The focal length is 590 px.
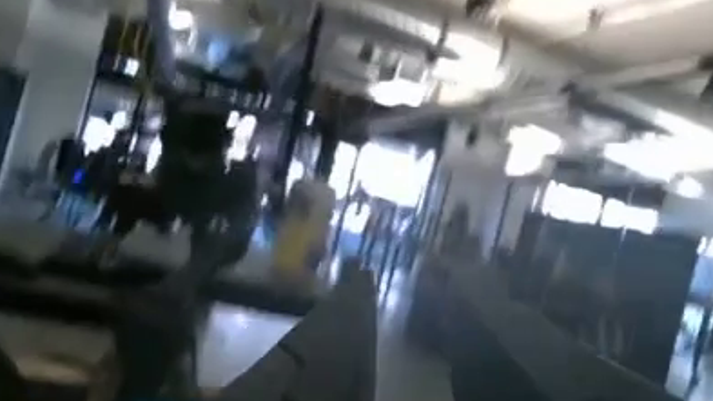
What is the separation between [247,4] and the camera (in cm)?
392.1

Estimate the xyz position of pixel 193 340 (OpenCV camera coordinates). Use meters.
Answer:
(-0.205, 0.175, 0.747)

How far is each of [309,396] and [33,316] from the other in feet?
3.472

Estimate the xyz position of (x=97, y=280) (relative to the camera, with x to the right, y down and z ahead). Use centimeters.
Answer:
(-46.2, 14.2, 105.9)

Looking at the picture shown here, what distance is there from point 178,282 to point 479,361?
70.3 cm

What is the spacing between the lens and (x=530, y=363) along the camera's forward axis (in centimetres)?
7.2

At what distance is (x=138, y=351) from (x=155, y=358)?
0.024m

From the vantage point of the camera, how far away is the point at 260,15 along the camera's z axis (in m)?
3.935

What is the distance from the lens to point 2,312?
0.952 m

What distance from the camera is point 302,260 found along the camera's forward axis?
1.217 metres

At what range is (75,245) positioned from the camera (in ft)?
3.779

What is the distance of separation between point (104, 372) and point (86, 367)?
0.137ft

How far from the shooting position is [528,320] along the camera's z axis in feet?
0.273

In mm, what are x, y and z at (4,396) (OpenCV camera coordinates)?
(-401, 224, 677)

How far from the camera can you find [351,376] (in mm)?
68

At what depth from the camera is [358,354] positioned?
0.240 ft
